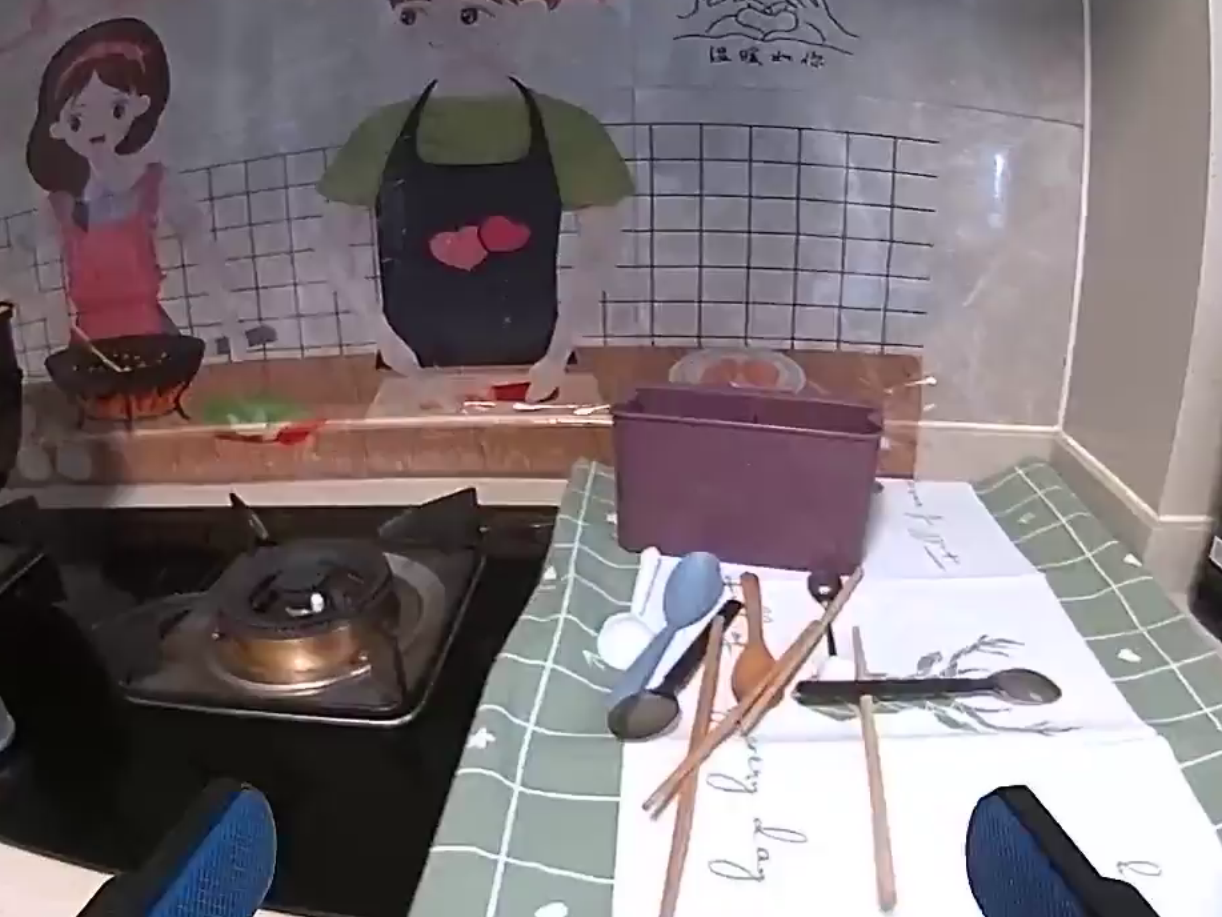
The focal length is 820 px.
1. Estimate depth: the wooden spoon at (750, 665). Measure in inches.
18.3
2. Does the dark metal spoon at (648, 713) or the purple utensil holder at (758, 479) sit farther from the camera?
purple utensil holder
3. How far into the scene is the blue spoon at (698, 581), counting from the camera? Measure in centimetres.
54.0
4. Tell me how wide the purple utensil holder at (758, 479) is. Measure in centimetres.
17.9
